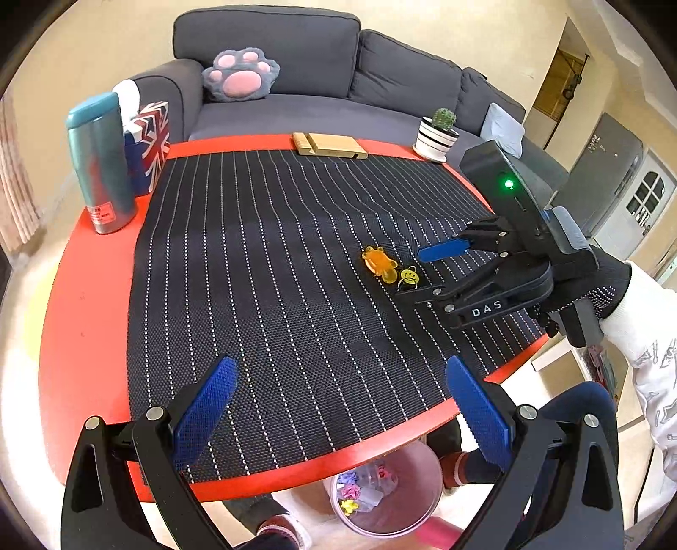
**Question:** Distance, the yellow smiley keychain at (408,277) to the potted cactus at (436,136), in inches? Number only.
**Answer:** 16.4

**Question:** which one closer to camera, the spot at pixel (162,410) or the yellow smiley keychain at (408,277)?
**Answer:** spot at pixel (162,410)

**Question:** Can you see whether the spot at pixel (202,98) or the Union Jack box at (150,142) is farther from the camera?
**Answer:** spot at pixel (202,98)

